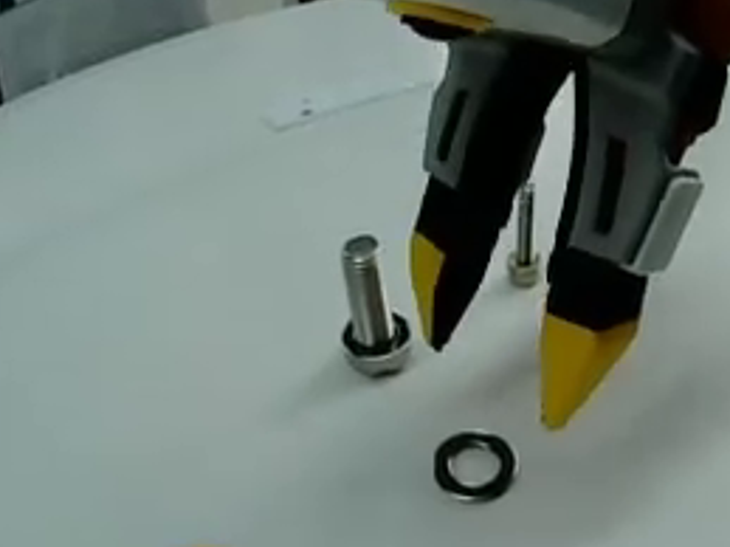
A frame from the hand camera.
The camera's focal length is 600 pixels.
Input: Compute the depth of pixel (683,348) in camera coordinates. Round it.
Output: In this image, the depth of pixel (683,348) is roughly 27 cm.
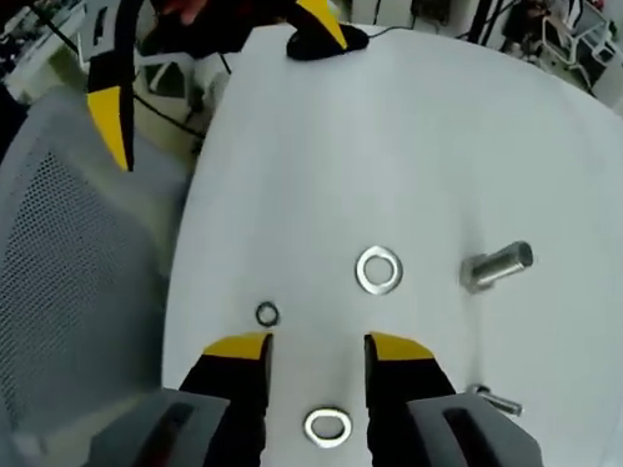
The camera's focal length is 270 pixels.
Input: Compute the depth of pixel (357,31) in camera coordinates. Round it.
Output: In this image, the depth of pixel (357,31) is roughly 26 cm.
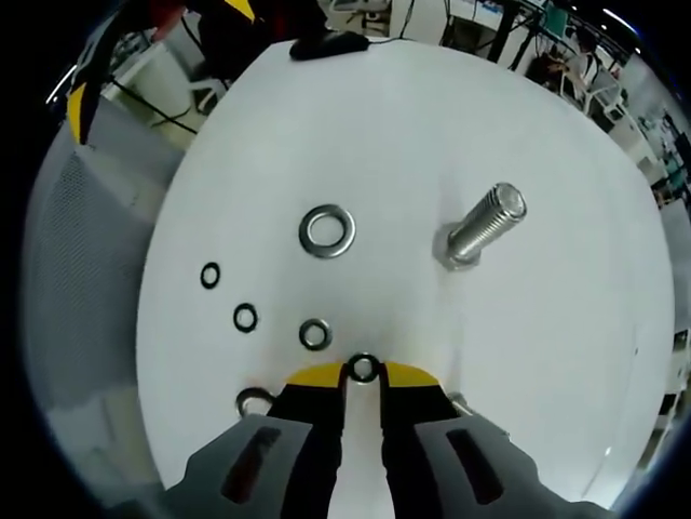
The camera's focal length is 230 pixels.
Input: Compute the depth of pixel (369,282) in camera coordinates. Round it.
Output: In this image, the depth of pixel (369,282) is roughly 13 cm.
